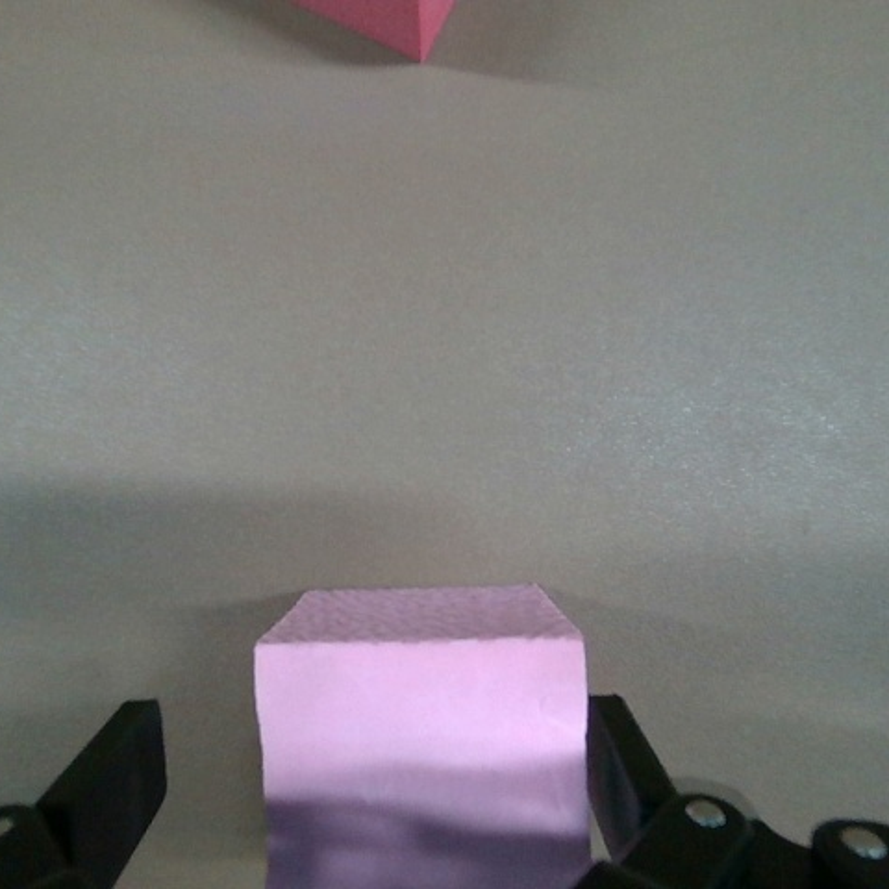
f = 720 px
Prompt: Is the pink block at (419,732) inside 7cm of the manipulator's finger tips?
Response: yes

